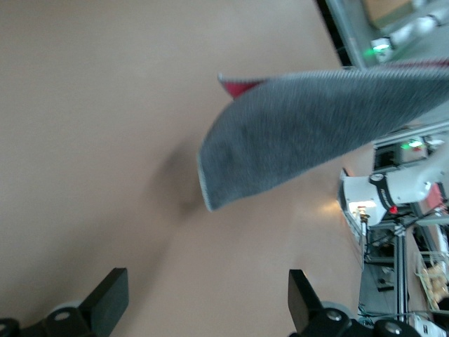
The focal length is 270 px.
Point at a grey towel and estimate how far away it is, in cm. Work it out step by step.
Position in the image: (293, 122)
Edges: (199, 165), (418, 62)
Size in the image = sqrt((418 - 199)^2 + (165 - 62)^2) = 242 px
Real size ≈ 22.7 cm
Distance = focal length * real size / size in the image = 270 * 22.7 / 242 = 25.3 cm
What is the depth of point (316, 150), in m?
0.25
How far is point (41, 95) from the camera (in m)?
0.32
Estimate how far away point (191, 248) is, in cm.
43.7
